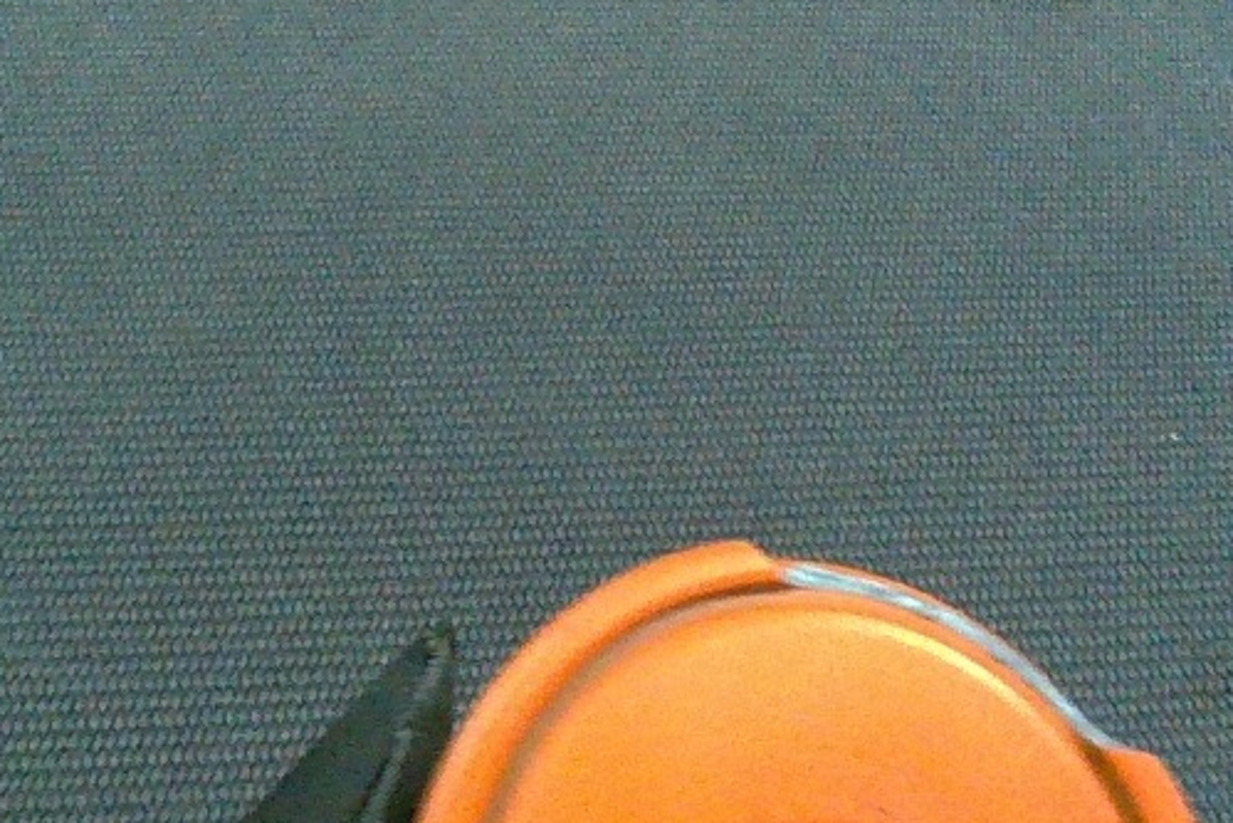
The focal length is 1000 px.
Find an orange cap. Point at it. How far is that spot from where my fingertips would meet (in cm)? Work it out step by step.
Where the fingertips would meet: pixel (650, 660), depth ≈ 10.1 cm
Orange cap: pixel (759, 782), depth ≈ 6.5 cm
Ahead = object depth − fingertip depth = 6.5 − 10.1 = -3.6 cm
Right of the fingertips ≈ 0.4 cm
Down from the fingertips ≈ 0.0 cm
Total distance = √(ahead² + right² + down²) = √((-3.6)² + 0.4² + 0.0²) = 3.6 cm
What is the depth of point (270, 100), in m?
0.189
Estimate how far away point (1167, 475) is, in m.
0.159
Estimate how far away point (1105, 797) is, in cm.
6.6
